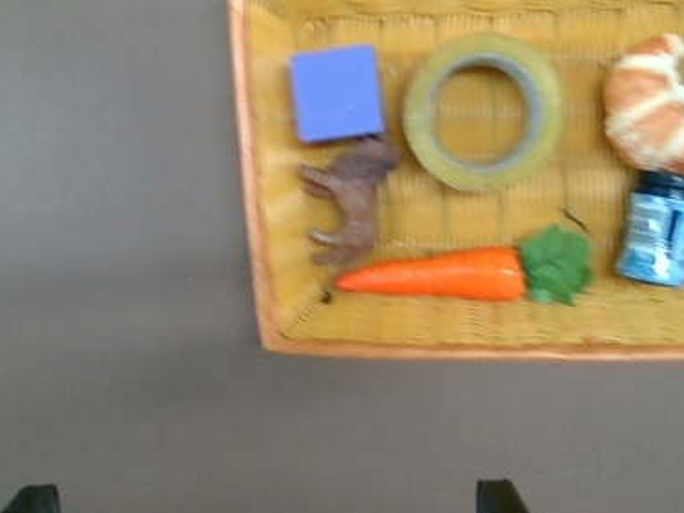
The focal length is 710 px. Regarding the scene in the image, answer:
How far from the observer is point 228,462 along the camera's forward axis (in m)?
0.608

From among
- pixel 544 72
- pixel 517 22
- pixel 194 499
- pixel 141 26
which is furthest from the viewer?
pixel 194 499

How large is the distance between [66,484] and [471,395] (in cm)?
36.9

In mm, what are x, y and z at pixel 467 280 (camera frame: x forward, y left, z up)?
(536, -94, -18)

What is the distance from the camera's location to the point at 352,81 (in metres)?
0.489

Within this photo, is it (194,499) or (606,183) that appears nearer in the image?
(606,183)

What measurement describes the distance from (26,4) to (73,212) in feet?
0.593

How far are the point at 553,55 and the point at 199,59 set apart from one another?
27.9 centimetres

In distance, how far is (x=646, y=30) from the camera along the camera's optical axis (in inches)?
20.42

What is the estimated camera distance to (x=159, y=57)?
57.3 cm

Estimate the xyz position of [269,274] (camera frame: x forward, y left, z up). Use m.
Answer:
(0.520, 0.054, -0.013)

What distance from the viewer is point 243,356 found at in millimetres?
595

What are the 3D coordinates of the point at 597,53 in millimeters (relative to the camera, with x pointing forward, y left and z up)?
(528, -190, 152)

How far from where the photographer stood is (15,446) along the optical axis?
24.90 inches

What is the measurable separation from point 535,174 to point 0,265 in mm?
462

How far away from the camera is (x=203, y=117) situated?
22.63 inches

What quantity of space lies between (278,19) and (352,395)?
305mm

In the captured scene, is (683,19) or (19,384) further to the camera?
(19,384)

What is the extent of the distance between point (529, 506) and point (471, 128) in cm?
30.7

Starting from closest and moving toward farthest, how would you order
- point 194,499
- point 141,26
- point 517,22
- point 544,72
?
1. point 544,72
2. point 517,22
3. point 141,26
4. point 194,499

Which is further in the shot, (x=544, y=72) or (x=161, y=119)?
(x=161, y=119)

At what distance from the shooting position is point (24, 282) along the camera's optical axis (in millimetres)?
613

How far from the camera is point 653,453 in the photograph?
56.2 centimetres
